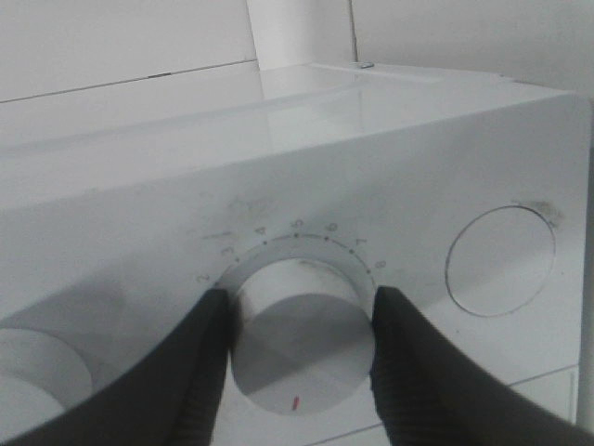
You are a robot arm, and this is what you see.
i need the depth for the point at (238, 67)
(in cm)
86.1
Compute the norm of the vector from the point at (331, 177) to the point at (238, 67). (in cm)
79.1
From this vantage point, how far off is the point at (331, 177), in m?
0.119
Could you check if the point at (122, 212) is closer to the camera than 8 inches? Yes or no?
yes
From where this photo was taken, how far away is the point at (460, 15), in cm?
21.1
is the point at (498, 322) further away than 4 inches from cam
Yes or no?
yes
